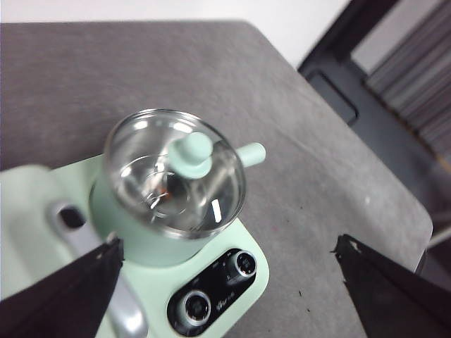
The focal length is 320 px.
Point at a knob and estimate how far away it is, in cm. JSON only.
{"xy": [242, 263], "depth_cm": 39.3}
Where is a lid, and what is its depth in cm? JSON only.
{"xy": [176, 172], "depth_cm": 32.2}
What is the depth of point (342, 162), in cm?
76.8
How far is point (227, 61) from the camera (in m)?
0.776
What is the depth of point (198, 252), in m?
0.393
